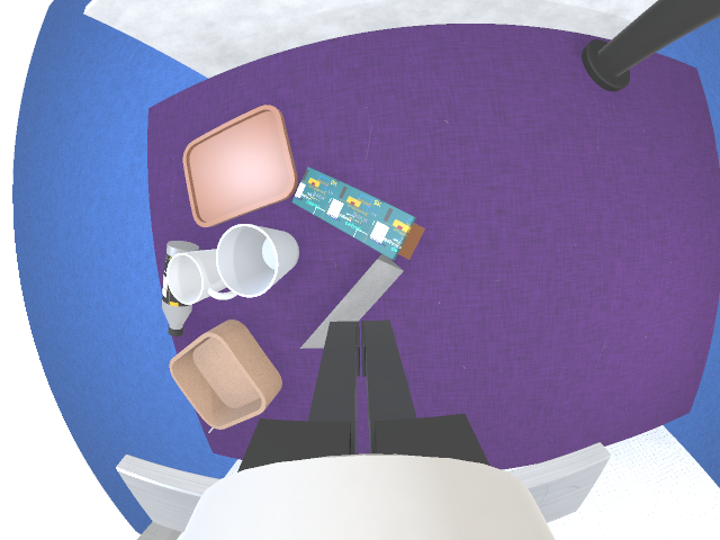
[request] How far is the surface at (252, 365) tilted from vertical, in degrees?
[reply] about 0°
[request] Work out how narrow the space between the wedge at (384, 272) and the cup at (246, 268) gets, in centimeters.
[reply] about 8 centimetres
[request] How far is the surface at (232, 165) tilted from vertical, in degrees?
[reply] about 90°
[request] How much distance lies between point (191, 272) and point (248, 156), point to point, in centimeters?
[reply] about 20 centimetres
